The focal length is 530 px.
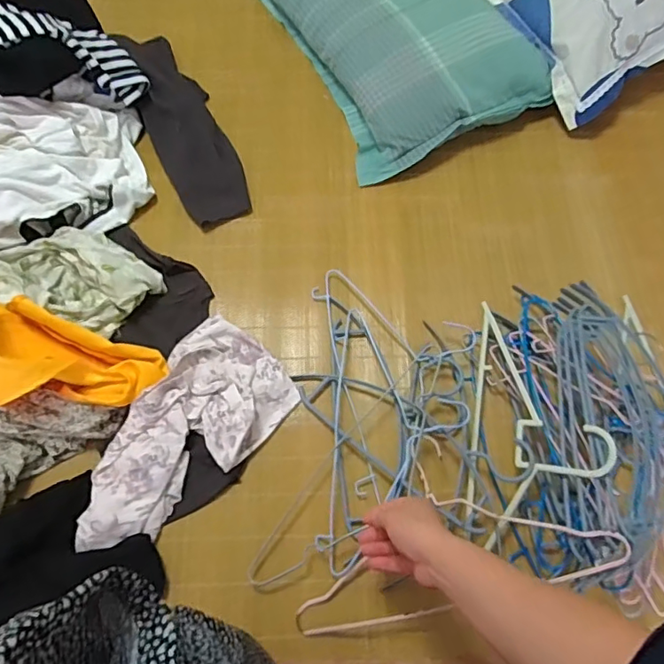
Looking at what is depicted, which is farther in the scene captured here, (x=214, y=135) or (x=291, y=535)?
(x=214, y=135)

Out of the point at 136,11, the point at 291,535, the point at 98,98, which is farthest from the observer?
the point at 136,11

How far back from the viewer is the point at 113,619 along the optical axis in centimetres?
45.8

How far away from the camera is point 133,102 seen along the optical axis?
3.042 feet

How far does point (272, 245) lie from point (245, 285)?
89 mm

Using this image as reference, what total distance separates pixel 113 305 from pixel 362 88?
0.575 meters

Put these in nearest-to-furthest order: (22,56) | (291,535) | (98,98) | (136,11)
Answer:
(291,535)
(22,56)
(98,98)
(136,11)

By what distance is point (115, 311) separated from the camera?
820mm

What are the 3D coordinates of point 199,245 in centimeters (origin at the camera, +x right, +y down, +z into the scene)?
(-22.1, -14.5, 87.9)

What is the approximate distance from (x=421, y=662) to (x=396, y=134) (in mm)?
797

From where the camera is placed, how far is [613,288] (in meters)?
0.856

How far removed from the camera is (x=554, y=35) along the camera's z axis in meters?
0.927

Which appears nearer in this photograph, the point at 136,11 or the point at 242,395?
the point at 242,395

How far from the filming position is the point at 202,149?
0.899m

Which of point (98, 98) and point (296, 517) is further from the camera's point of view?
point (98, 98)

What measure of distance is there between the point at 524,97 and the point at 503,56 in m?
0.090

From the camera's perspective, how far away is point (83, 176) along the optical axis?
2.892 ft

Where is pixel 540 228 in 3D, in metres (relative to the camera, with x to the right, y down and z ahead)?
(0.360, -0.180, 0.908)

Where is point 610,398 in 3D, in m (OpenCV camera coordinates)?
(0.390, 0.092, 0.747)

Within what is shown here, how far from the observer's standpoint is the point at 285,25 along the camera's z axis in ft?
3.497

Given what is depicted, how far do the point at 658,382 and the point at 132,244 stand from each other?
82.2 centimetres

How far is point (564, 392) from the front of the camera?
753 millimetres

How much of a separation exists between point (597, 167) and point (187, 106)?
0.753m
